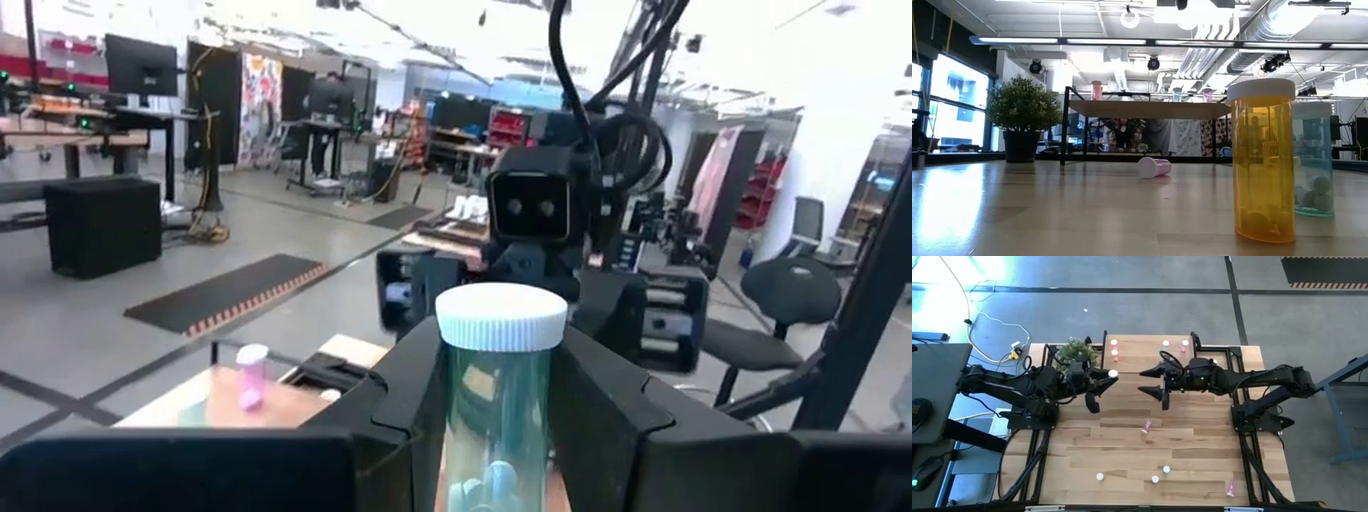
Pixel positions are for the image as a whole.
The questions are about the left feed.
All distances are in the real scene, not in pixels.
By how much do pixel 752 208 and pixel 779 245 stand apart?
2.353 feet

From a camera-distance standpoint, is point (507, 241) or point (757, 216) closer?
point (507, 241)

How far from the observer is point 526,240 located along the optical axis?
0.26 m

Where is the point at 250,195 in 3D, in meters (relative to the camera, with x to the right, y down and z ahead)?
(-2.379, -0.732, 5.237)

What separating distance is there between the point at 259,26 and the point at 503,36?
114.32 inches

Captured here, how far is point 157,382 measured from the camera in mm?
2052

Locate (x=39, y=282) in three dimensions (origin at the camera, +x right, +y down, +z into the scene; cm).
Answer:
(-249.6, 13.6, 272.1)

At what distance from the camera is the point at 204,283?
3067 millimetres

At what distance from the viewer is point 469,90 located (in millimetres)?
5733

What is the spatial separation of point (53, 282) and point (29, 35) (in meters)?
2.39

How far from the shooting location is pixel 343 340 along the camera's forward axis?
0.94m

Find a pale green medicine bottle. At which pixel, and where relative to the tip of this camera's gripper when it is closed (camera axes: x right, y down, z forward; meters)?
(498, 405), offset (-0.002, 0.010, -0.019)

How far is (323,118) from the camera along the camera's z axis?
18.711 feet

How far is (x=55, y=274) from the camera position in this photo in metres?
2.83

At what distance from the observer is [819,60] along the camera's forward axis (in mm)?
4635

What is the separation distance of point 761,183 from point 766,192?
0.17 meters

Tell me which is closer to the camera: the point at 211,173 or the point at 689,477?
the point at 689,477
